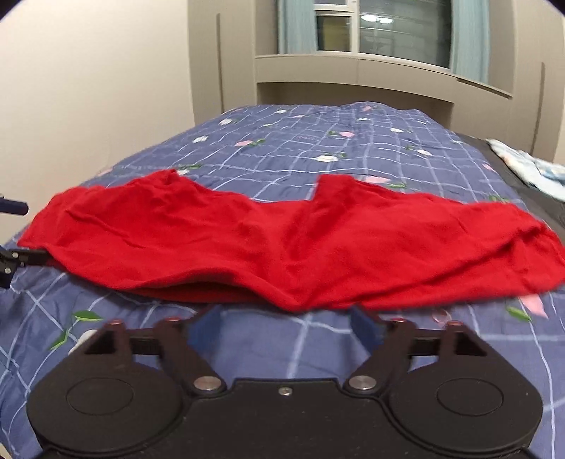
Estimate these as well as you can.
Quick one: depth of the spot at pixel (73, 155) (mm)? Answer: 940
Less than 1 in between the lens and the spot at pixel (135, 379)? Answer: no
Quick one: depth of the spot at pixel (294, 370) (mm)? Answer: 140
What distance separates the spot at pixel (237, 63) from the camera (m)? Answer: 1.517
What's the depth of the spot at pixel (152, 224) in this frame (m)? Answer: 0.281
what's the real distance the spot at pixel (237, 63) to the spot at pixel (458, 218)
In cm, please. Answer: 184.3
